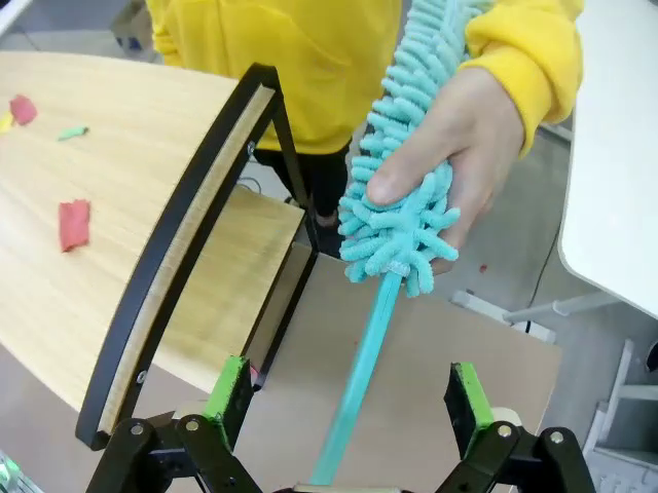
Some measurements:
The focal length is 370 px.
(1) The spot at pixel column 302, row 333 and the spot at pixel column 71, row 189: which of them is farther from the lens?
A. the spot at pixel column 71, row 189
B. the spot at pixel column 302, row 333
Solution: B
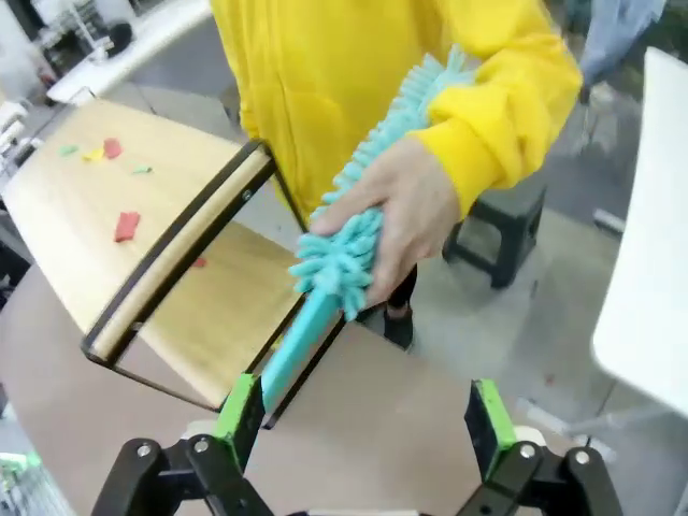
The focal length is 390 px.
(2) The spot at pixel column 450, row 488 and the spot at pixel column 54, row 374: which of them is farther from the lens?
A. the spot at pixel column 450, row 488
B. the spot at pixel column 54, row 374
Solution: B
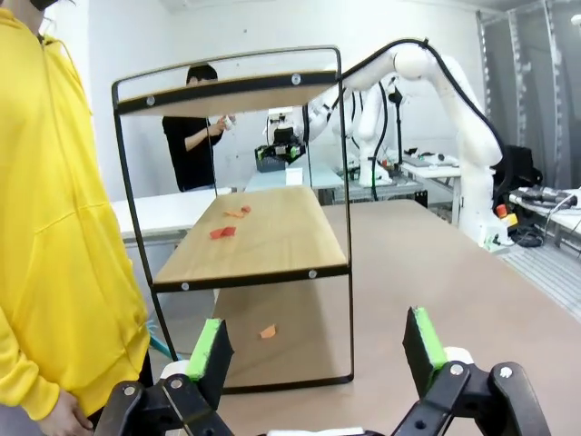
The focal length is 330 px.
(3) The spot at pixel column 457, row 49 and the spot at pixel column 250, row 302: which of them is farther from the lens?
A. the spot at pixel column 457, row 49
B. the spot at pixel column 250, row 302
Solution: A
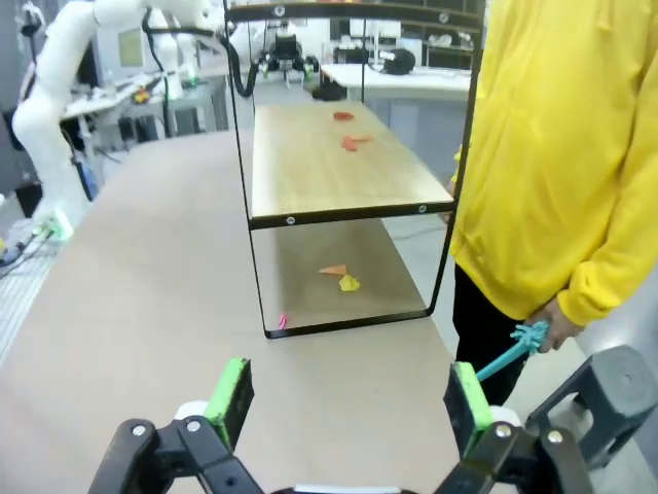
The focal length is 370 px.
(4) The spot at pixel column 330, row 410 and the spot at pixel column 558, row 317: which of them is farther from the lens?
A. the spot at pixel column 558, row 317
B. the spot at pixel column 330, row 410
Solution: A
